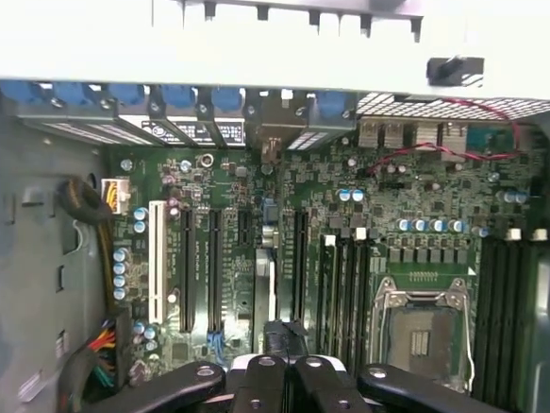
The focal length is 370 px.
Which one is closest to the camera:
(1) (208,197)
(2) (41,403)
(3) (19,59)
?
(3) (19,59)

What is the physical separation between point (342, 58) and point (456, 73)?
0.038 metres

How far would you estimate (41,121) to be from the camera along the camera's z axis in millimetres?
161

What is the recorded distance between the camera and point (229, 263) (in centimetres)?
27.1

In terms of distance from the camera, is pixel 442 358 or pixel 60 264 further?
pixel 442 358

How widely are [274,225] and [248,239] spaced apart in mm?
22

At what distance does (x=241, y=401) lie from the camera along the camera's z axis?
0.083m

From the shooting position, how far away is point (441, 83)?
4.88 inches

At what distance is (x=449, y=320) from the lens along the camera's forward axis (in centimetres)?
28.4

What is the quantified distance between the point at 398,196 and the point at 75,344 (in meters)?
0.241

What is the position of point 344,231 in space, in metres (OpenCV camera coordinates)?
(0.048, 0.017, 0.258)

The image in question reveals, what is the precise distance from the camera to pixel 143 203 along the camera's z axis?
264 mm

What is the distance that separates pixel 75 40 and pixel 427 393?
141mm

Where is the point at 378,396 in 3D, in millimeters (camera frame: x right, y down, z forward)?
(27, 49, 94)

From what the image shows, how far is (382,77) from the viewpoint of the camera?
122 millimetres

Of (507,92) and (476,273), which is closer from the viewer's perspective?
(507,92)

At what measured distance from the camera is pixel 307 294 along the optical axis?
0.276 m

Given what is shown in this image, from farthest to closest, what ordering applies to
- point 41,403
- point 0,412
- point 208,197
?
point 208,197, point 41,403, point 0,412

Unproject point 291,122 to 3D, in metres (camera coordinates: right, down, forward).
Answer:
(0.007, -0.036, 0.161)

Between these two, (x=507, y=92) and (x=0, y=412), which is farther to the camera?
(x=0, y=412)

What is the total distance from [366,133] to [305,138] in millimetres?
74

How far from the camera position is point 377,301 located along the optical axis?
0.279 meters

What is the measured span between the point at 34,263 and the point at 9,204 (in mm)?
35
